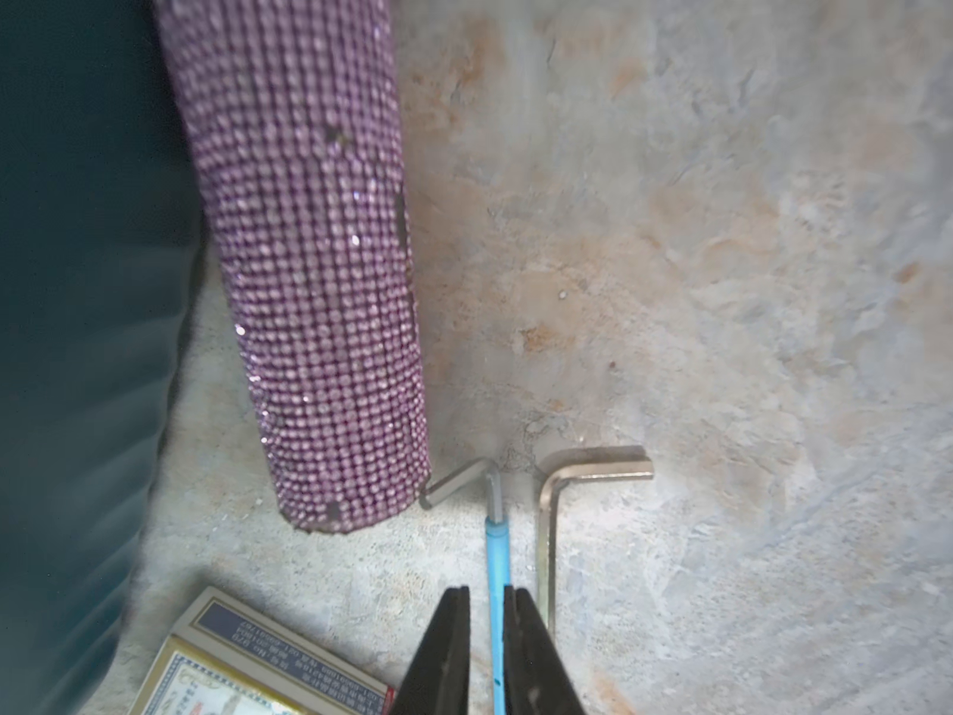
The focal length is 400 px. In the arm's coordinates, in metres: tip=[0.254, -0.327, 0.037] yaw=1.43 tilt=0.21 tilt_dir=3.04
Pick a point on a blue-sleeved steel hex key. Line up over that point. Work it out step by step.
Blue-sleeved steel hex key: at (498, 557)
Going straight down, the gripper lands at: (494, 531)
Offset right in the picture ≈ 0.001 m
Offset up in the picture ≈ -0.008 m
Picture right, in the arm's axes = (cos(yaw), sin(yaw)) = (cos(1.43), sin(1.43)) = (0.140, 0.990)
Picture up, in the arm's axes = (-sin(yaw), cos(yaw)) = (-0.990, 0.140)
Move = offset right * picture right + offset up * picture up = 0.001 * (0.140, 0.990) + (-0.008) * (-0.990, 0.140) = (0.008, 0.000) m
Goal = tip + move = (0.254, -0.327) + (0.008, 0.000) = (0.262, -0.327) m
Distance to move = sqrt(0.008^2 + 0.000^2) = 0.008 m
Lined up before moving (within 0.02 m)? 0.008 < 0.02, so yes
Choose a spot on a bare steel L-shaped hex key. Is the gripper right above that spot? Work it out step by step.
Bare steel L-shaped hex key: at (546, 540)
Going straight down, the gripper lands at: (494, 531)
Offset right in the picture ≈ 0.016 m
Offset up in the picture ≈ -0.004 m
Picture right, in the arm's axes = (cos(yaw), sin(yaw)) = (cos(1.43), sin(1.43)) = (0.140, 0.990)
Picture up, in the arm's axes = (-sin(yaw), cos(yaw)) = (-0.990, 0.140)
Move = offset right * picture right + offset up * picture up = 0.016 * (0.140, 0.990) + (-0.004) * (-0.990, 0.140) = (0.006, 0.015) m
Goal = tip + move = (0.254, -0.327) + (0.006, 0.015) = (0.260, -0.312) m
Distance to move = sqrt(0.006^2 + 0.015^2) = 0.016 m
Lined up (within 0.02 m)? 0.016 < 0.02, so yes
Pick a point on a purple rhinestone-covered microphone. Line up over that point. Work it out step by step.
Purple rhinestone-covered microphone: at (317, 279)
Going straight down, the gripper lands at: (494, 531)
Offset right in the picture ≈ -0.031 m
Offset up in the picture ≈ 0.069 m
Picture right, in the arm's axes = (cos(yaw), sin(yaw)) = (cos(1.43), sin(1.43)) = (0.140, 0.990)
Picture up, in the arm's axes = (-sin(yaw), cos(yaw)) = (-0.990, 0.140)
Move = offset right * picture right + offset up * picture up = -0.031 * (0.140, 0.990) + 0.069 * (-0.990, 0.140) = (-0.073, -0.021) m
Goal = tip + move = (0.254, -0.327) + (-0.073, -0.021) = (0.181, -0.348) m
Distance to move = sqrt((-0.073)^2 + (-0.021)^2) = 0.076 m
Lined up before moving (within 0.02 m)? 0.076 >= 0.02, so no
